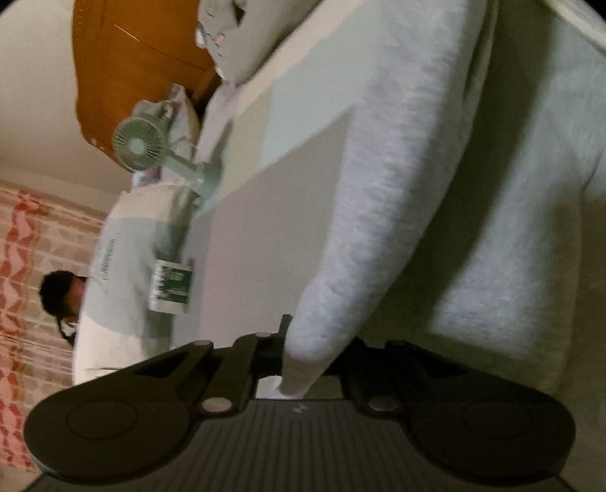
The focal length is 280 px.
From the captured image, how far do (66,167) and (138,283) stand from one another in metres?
2.05

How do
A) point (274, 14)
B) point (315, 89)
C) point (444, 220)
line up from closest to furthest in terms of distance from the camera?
1. point (444, 220)
2. point (315, 89)
3. point (274, 14)

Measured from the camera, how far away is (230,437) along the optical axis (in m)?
0.05

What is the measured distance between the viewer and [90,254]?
5.761ft

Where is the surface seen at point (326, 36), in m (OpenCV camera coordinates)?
(0.034, -0.277, 0.275)

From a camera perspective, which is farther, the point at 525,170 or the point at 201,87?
the point at 201,87

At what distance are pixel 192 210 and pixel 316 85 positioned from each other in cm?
36.2

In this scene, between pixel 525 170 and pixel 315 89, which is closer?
pixel 525 170

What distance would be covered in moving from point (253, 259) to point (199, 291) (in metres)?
0.17

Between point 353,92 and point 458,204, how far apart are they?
14.7 centimetres

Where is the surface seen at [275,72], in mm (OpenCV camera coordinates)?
(-37, -289, 375)

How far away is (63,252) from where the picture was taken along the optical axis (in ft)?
5.28

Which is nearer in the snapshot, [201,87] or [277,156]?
[277,156]

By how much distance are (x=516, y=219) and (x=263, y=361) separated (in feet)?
0.40

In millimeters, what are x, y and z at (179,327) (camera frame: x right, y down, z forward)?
(-218, 129, 470)

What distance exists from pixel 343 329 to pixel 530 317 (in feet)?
0.26

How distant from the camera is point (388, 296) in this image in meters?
0.15

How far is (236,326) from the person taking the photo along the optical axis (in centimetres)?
28.6

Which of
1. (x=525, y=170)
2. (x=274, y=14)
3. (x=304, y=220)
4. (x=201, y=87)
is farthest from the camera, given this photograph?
(x=201, y=87)

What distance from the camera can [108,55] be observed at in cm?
61.3

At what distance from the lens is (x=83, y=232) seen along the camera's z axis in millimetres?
1730

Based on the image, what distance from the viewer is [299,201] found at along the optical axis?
0.24 meters

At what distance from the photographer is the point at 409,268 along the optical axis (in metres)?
0.14
